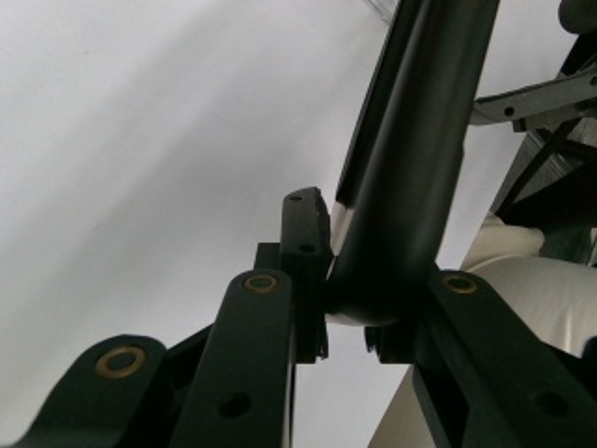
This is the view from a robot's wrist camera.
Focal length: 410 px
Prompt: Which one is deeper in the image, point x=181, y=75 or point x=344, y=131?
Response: Point x=344, y=131, it's more distant.

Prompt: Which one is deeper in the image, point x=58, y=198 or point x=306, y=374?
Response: Point x=306, y=374, it's more distant.

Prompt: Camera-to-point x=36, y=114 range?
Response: It's roughly 7.7 inches from the lens.

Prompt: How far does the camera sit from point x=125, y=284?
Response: Looks like 7.9 inches.

